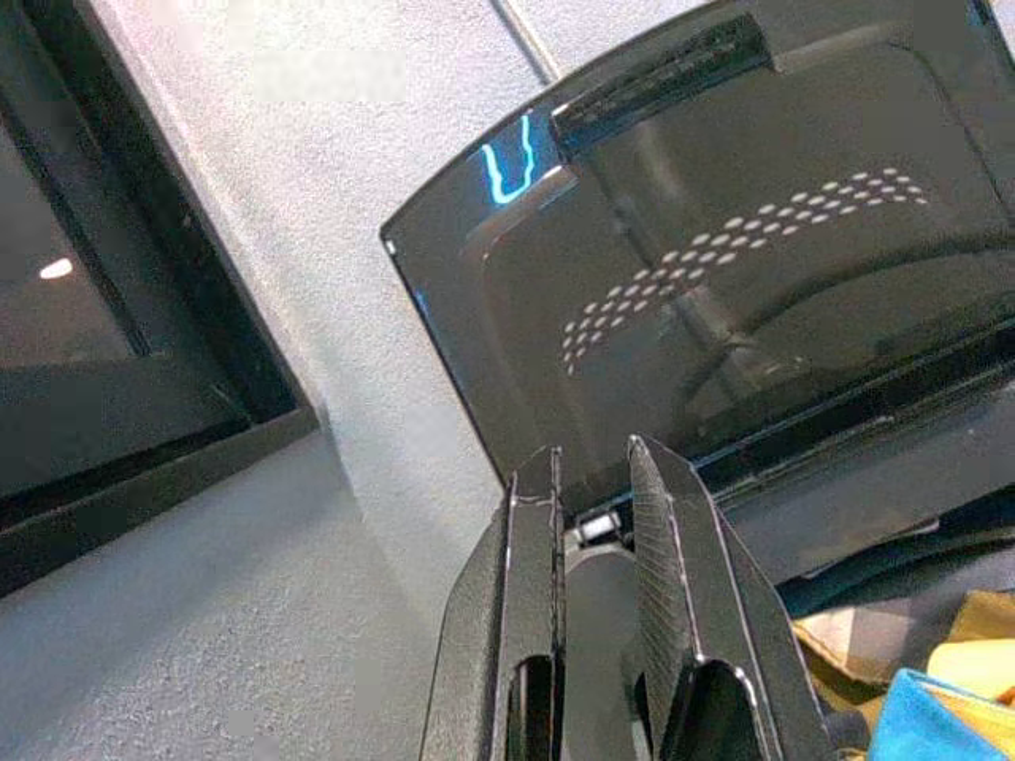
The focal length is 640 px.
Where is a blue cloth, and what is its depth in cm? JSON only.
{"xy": [914, 730], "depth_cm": 31.0}
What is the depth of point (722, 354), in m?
0.468
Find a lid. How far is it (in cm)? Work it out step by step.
Position in the image: (741, 222)
Edges: (647, 35), (824, 435)
Span in pixels = sqrt((824 - 647)^2 + (435 - 35)^2) = 437 px
True span ≈ 30.0 cm
Depth = focal length * true span / span in pixels = 640 * 30.0 / 437 = 43.9 cm
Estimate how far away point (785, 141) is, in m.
0.438
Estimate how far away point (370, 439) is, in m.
0.646
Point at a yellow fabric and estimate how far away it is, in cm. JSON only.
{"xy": [977, 666], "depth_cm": 36.5}
